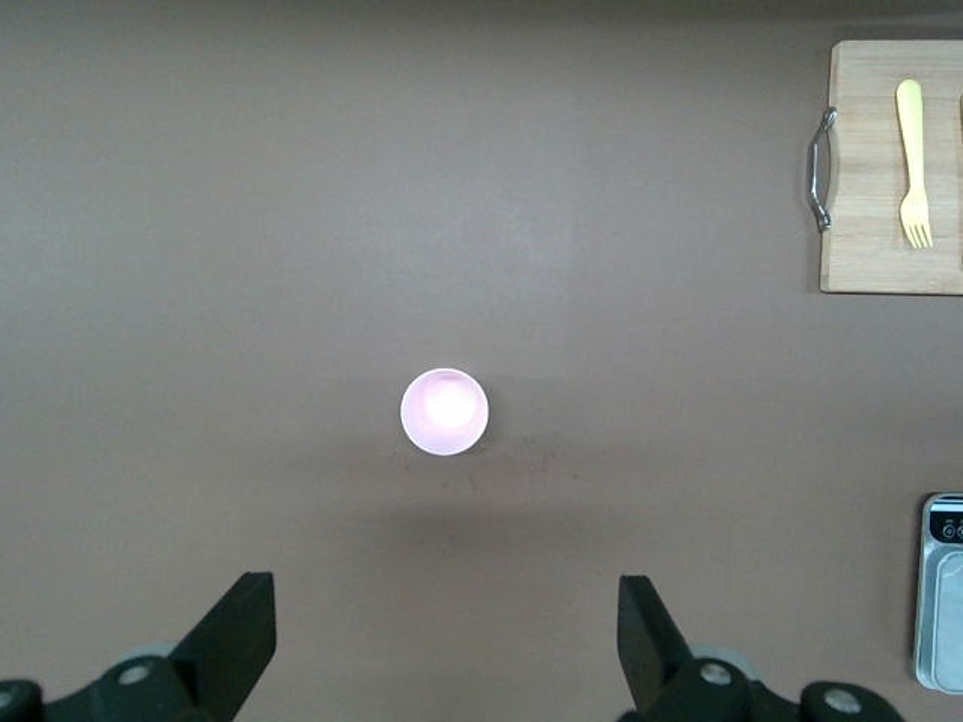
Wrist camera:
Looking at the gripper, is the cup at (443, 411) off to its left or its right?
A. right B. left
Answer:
B.
